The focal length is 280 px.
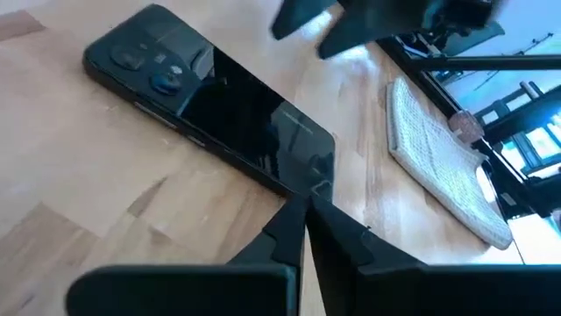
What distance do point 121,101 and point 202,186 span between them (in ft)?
0.166

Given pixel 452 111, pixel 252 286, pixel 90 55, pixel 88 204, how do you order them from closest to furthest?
pixel 252 286 → pixel 88 204 → pixel 90 55 → pixel 452 111

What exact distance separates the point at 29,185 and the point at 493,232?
0.410 m

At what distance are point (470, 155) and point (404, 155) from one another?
0.261 metres

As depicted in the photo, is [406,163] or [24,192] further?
[406,163]

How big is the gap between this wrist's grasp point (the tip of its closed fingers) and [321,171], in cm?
7.3

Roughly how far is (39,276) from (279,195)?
0.101m

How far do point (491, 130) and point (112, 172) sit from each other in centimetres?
63.2

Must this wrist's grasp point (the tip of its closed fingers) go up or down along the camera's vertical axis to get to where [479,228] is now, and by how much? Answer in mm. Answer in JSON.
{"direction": "down", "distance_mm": 56}

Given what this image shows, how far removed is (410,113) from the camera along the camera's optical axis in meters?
0.377

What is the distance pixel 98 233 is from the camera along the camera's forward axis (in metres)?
0.093

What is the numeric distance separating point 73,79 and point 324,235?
0.376 ft

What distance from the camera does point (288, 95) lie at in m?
0.222

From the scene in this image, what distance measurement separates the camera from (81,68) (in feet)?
0.383

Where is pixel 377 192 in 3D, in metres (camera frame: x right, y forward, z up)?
(0.077, 0.230, -0.025)

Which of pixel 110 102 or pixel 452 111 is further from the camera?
pixel 452 111

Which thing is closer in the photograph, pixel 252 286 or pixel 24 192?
pixel 252 286

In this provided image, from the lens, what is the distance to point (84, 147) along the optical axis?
3.99 inches

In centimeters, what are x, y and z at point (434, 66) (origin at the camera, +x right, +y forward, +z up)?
(27.9, 51.8, 17.5)

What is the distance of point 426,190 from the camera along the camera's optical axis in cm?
29.9

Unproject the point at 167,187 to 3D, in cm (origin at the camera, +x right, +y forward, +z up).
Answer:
(-4.6, 11.3, -1.0)

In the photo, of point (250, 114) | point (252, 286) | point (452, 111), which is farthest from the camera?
point (452, 111)

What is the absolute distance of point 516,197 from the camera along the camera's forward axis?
493mm

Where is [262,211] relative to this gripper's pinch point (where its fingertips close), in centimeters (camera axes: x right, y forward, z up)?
(-2.0, 3.2, -0.6)

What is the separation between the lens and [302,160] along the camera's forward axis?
17.4 cm

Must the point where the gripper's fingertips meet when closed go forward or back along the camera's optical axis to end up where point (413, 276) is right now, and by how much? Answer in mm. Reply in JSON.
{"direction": "back", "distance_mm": 72}

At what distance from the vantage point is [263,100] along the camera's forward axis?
182 mm
